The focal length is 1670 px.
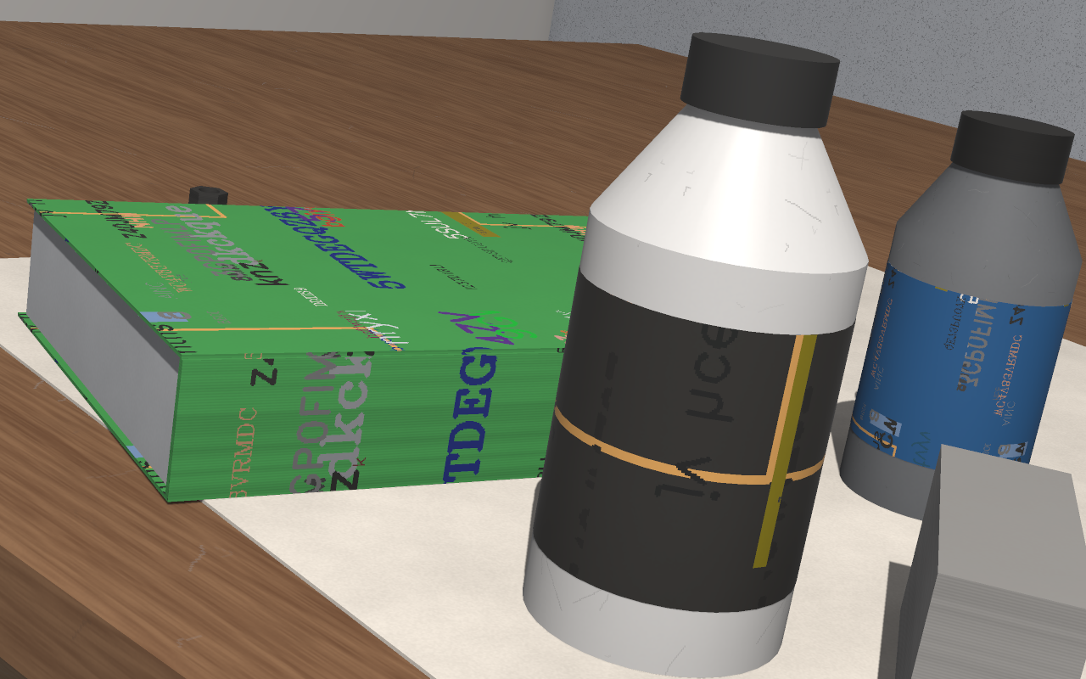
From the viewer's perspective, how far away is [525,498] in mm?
422

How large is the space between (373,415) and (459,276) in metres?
0.085

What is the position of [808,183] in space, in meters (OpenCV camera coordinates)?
(0.052, -0.030, 0.328)

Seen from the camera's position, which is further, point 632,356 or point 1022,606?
point 632,356

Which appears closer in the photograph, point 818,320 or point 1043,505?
point 818,320

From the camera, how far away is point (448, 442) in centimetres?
41.9

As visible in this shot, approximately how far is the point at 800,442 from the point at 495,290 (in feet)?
0.503

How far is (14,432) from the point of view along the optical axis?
411 millimetres

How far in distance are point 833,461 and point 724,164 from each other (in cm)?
18.5

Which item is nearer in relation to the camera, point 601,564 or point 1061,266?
point 601,564

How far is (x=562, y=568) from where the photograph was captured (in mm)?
348

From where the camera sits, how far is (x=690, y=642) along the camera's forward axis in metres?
0.341

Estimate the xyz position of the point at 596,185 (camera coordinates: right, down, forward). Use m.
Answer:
(0.026, -0.076, 0.831)

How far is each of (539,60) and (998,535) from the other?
0.962 meters

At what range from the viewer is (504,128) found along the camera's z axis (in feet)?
3.103

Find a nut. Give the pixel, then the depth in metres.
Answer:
(208, 195), 0.651 metres

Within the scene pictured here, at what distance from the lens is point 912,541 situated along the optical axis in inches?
17.25

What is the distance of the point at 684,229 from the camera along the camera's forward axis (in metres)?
0.322
